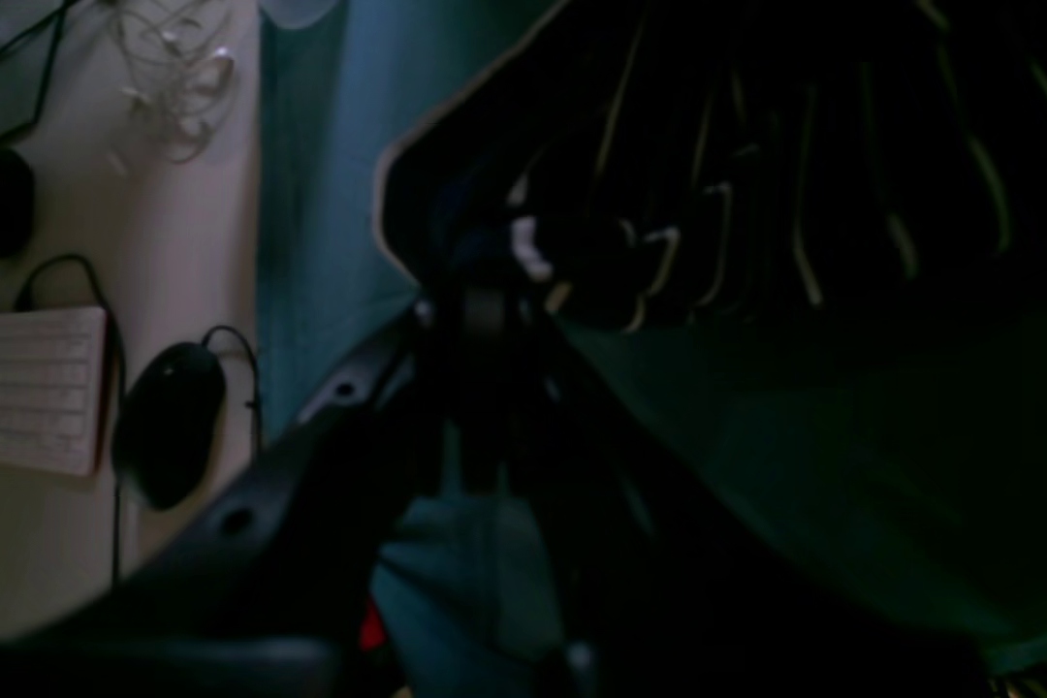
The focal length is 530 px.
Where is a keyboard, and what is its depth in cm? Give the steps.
Position in the image: (15, 387)
Edge pixels: (7, 465), (15, 313)
Size in the image = √((15 - 7)² + (465 - 313)²) = 152 px
Actual size ≈ 12.6 cm
Distance = focal length · actual size / size in the image = 530 · 12.6 / 152 = 43.9 cm
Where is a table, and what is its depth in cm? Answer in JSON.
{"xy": [321, 194], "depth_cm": 32.3}
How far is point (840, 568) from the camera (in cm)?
18.4
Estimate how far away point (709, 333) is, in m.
0.213
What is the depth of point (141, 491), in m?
0.327
